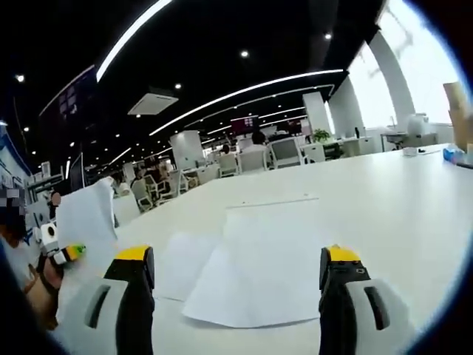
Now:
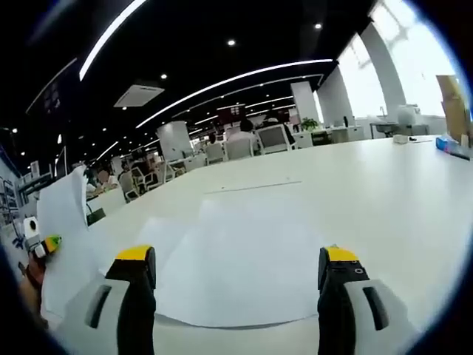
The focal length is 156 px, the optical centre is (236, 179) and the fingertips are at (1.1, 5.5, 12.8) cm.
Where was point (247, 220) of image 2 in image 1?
[272, 234]
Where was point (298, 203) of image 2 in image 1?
[316, 218]
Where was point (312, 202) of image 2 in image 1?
[328, 217]
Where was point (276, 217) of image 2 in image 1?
[297, 231]
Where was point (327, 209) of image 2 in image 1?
[342, 223]
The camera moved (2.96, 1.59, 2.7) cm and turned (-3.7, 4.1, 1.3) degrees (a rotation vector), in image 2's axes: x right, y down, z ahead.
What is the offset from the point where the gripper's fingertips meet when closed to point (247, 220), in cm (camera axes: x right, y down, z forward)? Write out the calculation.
In image 1: (272, 234)
Lens distortion: too large to triangulate
Depth ≈ 27.2 cm
Right of the camera = (x - centre x) * depth / focal length = (247 - 236) * 27.2 / 156 = 1.9 cm
Down from the camera = (y - centre y) * depth / focal length = (220 - 179) * 27.2 / 156 = 7.1 cm
From the fingertips = (right, down, depth) - fingertips = (1.9, 7.1, 27.2) - (1.1, 5.5, 12.8) = (0.8, 1.6, 14.4) cm
Is that point where the fingertips would close? no
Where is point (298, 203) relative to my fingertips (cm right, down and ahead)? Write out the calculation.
In image 1: (316, 218)
Lens distortion: too large to triangulate
Depth ≈ 28.2 cm
Right of the camera ≈ 11.8 cm
Down from the camera ≈ 4.5 cm
From the fingertips = (right, down, depth) - fingertips = (11.8, 4.5, 28.2) - (1.1, 5.5, 12.8) = (10.7, -1.0, 15.4) cm
Is that point where the fingertips would close? no
